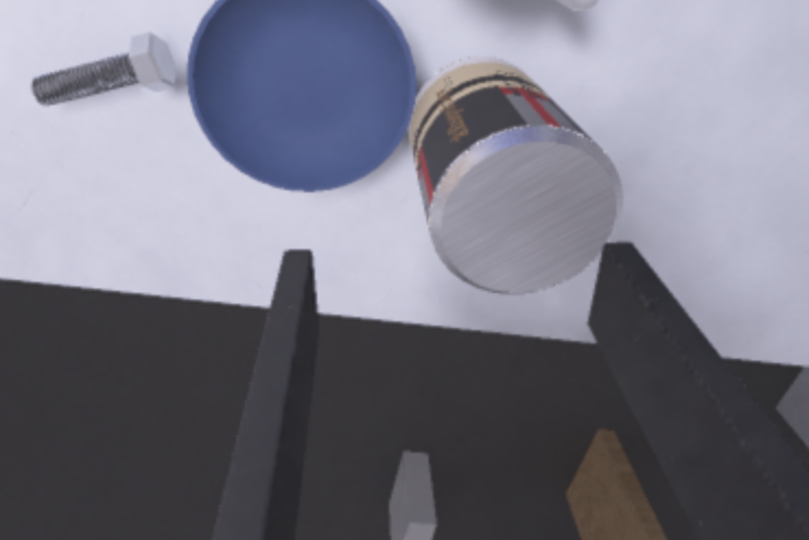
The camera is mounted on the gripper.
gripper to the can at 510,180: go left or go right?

right

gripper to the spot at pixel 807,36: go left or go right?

right

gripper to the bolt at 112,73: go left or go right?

left

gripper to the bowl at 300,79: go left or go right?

left

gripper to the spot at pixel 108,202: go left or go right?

left

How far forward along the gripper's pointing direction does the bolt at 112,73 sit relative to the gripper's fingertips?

approx. 17.8 cm

